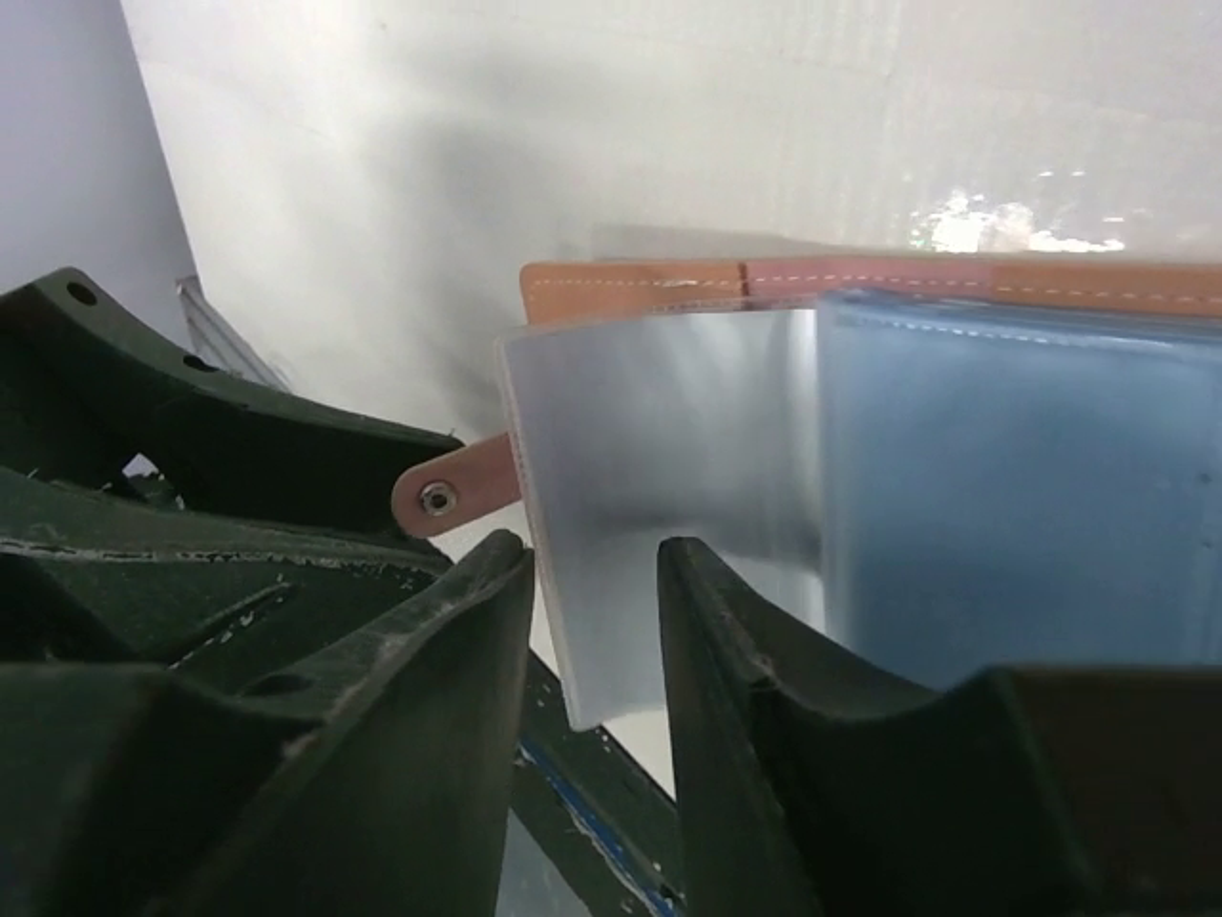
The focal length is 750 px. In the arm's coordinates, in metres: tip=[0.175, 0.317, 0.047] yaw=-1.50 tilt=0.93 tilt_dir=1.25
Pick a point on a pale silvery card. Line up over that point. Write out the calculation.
Pale silvery card: at (652, 478)
Spot straight below the gripper: (608, 539)
Error right in the image ≈ 0.002 m
Error up in the image ≈ 0.012 m
Image right, in the arm's axes = (cos(yaw), sin(yaw)) = (cos(-1.50), sin(-1.50)) = (0.071, -0.997)
Image up, in the arm's axes = (-sin(yaw), cos(yaw)) = (0.997, 0.071)
Move = error right × image right + error up × image up = 0.002 × (0.071, -0.997) + 0.012 × (0.997, 0.071) = (0.012, -0.001) m
New position = tip + move = (0.175, 0.317) + (0.012, -0.001) = (0.187, 0.316) m
Length of the move = √(0.012² + (-0.001)²) = 0.012 m
Lined up already (within 0.02 m)? 0.012 < 0.02, so yes
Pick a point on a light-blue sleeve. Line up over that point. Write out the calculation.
Light-blue sleeve: at (1012, 497)
Spot straight below the gripper: (608, 539)
Error right in the image ≈ 0.062 m
Error up in the image ≈ 0.036 m
Image right, in the arm's axes = (cos(yaw), sin(yaw)) = (cos(-1.50), sin(-1.50)) = (0.071, -0.997)
Image up, in the arm's axes = (-sin(yaw), cos(yaw)) = (0.997, 0.071)
Move = error right × image right + error up × image up = 0.062 × (0.071, -0.997) + 0.036 × (0.997, 0.071) = (0.040, -0.059) m
New position = tip + move = (0.175, 0.317) + (0.040, -0.059) = (0.215, 0.258) m
Length of the move = √(0.040² + (-0.059)²) = 0.071 m
Lined up already (within 0.02 m)? 0.071 ≥ 0.02, so no
